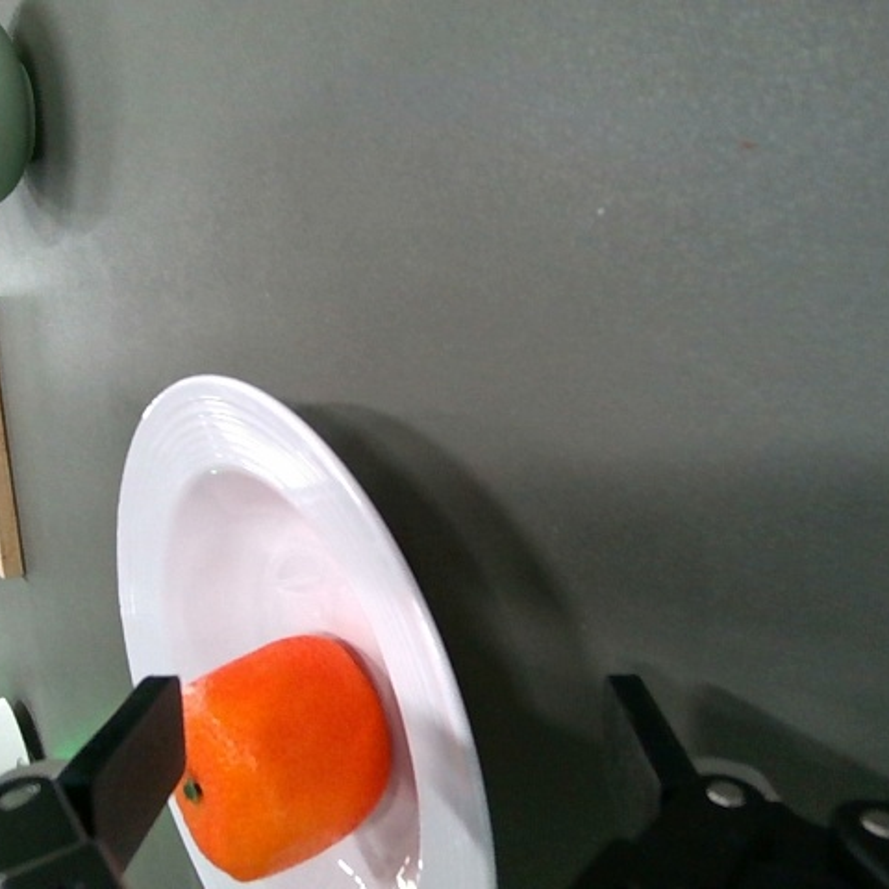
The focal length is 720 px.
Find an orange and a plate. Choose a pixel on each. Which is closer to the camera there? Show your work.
Orange: pixel (286, 723), depth ≈ 20.3 cm
Plate: pixel (254, 545), depth ≈ 26.1 cm
Compare the depths: 20.3 < 26.1
Closer: orange
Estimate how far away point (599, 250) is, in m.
0.15
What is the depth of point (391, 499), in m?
0.22
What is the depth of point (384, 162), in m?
0.20
